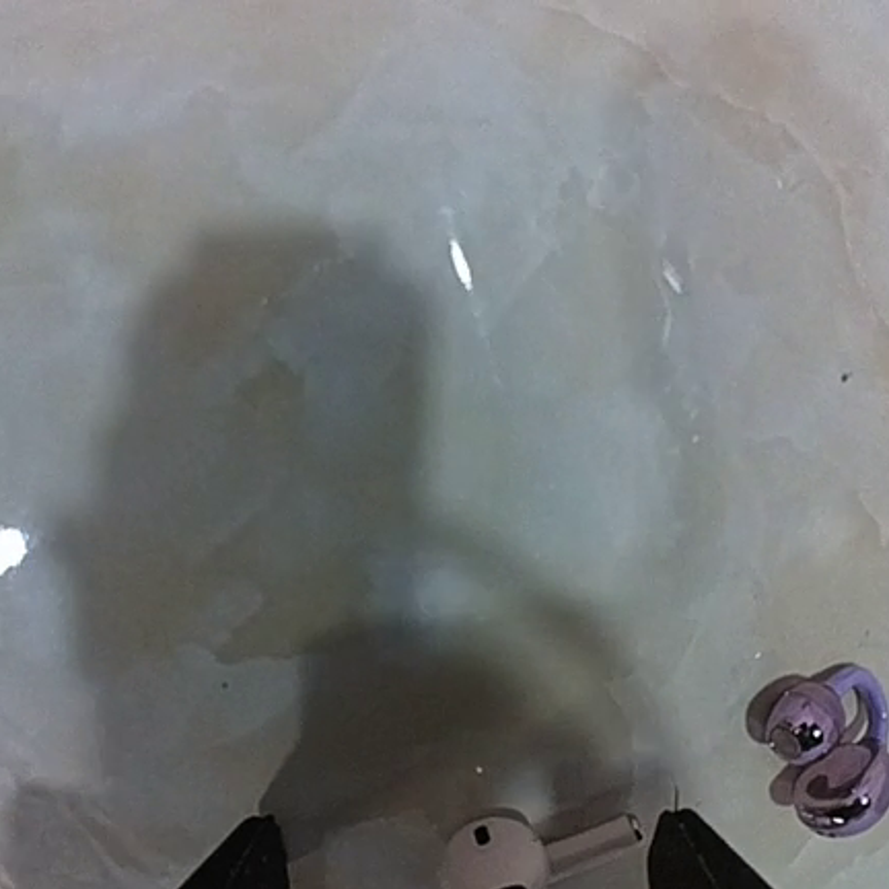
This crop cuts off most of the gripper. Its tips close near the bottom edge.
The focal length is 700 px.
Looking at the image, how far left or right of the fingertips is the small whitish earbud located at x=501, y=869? 4 millimetres right.
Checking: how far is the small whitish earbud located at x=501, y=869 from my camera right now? Roughly 86 millimetres.
